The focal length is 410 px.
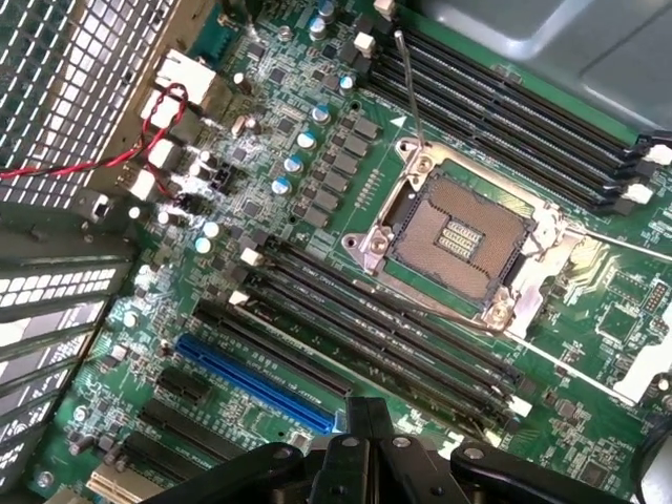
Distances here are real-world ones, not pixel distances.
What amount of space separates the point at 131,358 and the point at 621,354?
0.257 m

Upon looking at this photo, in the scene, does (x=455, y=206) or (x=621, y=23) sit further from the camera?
(x=455, y=206)

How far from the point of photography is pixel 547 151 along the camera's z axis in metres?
0.206

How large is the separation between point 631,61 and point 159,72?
204 millimetres

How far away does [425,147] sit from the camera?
0.208 metres

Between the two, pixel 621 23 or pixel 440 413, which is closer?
pixel 621 23

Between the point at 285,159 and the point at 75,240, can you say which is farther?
the point at 285,159

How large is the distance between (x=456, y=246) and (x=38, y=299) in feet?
0.615

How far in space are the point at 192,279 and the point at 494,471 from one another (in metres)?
0.173

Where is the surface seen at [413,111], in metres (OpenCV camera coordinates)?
(0.038, -0.071, 0.202)

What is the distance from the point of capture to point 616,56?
171mm

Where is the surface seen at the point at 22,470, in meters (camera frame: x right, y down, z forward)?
(-0.171, 0.117, 0.223)

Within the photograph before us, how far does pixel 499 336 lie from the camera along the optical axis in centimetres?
21.0

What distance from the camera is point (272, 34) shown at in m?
0.214

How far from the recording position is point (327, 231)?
0.215 m

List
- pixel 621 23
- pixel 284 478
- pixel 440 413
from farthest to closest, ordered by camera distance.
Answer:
1. pixel 440 413
2. pixel 621 23
3. pixel 284 478

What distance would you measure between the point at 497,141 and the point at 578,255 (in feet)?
0.235

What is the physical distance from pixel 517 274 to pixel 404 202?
67 mm

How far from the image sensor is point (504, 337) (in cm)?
21.0

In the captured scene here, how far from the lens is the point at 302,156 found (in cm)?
21.5

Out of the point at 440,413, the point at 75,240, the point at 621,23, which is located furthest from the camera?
the point at 440,413

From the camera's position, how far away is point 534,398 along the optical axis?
0.698 feet

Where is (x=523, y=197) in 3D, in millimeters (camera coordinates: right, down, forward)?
(96, -30, 209)
